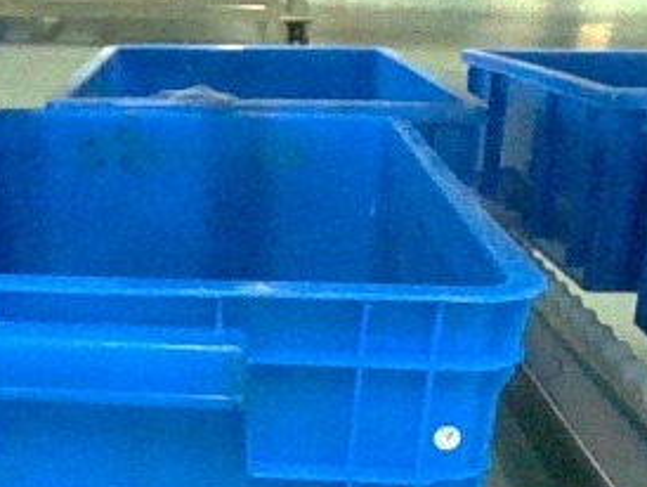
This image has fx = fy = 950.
Question: Range to the spot at pixel (121,128)? A rough figure will do.
Answer: Approx. 74cm

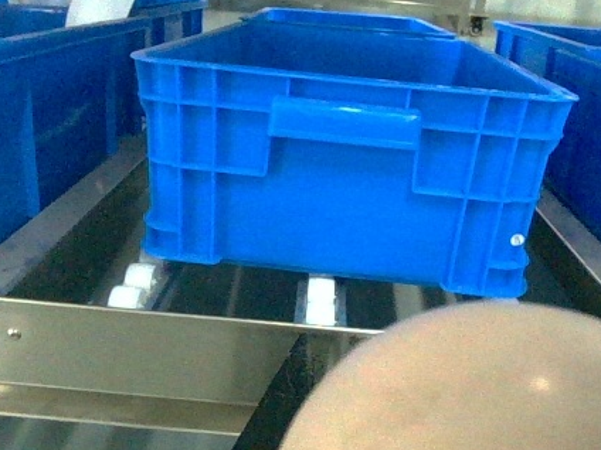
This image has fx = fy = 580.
Question: Range to the cream tray located at (512,423)? A rough figure will do.
Answer: Approx. 7cm

